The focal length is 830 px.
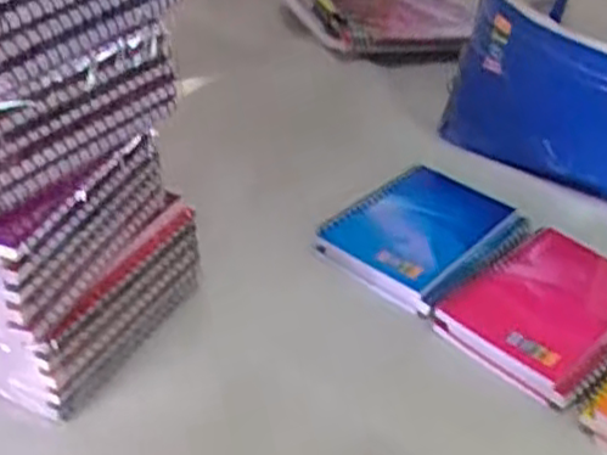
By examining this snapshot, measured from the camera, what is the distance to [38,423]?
1.357 ft

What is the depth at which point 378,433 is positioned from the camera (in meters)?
0.417

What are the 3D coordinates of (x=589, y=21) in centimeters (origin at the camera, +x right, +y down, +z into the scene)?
(23.9, -17.2, 68.2)

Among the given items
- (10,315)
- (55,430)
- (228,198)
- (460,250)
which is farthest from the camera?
(228,198)

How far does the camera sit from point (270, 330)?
480 millimetres

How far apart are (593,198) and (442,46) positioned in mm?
237

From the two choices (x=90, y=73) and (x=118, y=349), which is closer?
(x=90, y=73)

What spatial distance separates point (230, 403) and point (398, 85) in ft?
1.256

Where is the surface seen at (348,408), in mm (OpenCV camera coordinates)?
(23, 94, 431)

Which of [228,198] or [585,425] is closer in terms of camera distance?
[585,425]

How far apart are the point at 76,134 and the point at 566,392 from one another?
0.282 metres

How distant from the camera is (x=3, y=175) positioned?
1.139 ft

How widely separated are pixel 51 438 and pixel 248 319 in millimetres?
127

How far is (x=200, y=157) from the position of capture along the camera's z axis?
0.613m

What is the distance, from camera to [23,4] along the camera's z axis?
31.0 cm

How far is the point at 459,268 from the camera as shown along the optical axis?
515 millimetres

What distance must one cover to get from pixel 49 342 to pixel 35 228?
0.198 ft

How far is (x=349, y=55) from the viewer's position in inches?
28.21

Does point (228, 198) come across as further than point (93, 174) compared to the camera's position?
Yes

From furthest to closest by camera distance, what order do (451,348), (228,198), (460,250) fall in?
(228,198)
(460,250)
(451,348)

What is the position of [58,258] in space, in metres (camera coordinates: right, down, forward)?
(-0.109, 0.014, 0.375)

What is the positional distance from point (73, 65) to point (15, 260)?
0.086 meters

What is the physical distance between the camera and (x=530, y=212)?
1.831 feet
